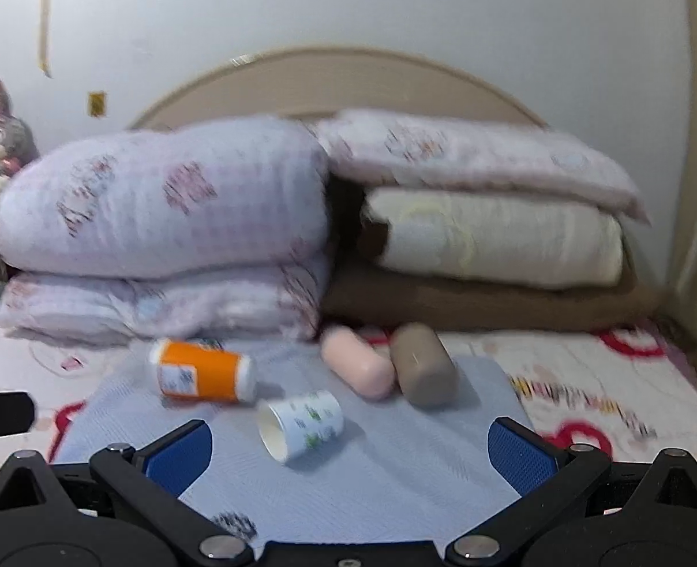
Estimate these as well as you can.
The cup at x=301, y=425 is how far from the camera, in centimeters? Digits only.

42.1

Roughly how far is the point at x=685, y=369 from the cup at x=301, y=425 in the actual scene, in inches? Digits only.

27.6

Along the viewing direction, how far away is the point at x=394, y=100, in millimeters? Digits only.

1001

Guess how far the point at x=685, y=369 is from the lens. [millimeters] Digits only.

604

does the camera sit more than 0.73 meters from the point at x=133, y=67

yes

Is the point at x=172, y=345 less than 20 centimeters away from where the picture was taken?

no

